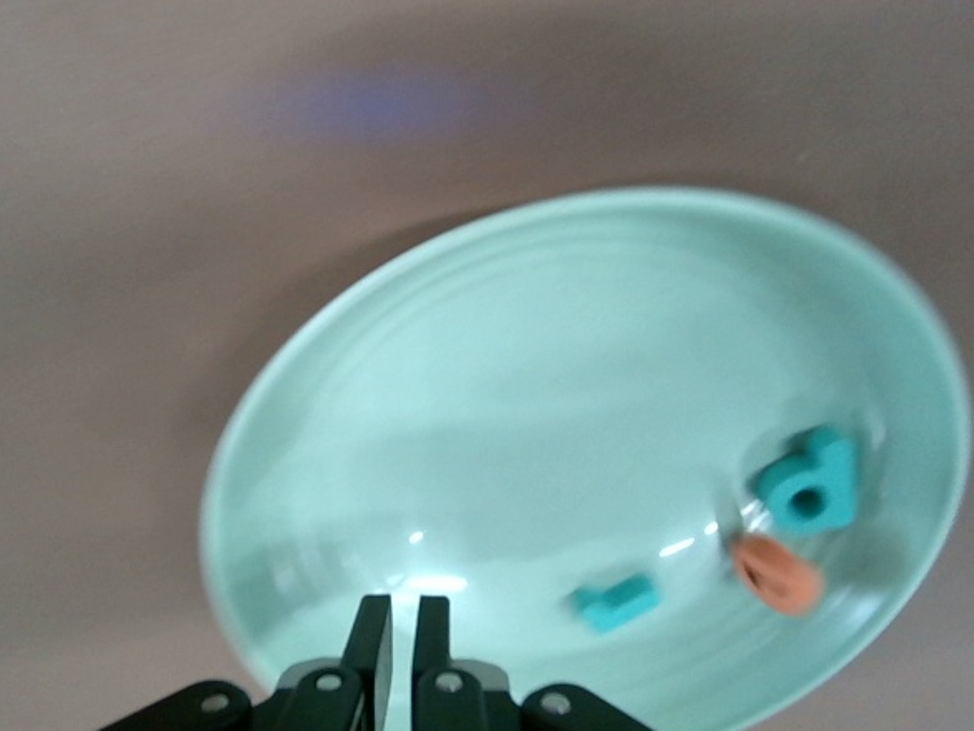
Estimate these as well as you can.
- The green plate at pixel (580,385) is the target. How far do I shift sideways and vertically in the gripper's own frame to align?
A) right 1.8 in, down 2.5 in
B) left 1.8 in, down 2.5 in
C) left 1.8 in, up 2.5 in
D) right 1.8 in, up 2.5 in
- D
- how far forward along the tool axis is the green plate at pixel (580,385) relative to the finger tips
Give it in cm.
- 1.3 cm
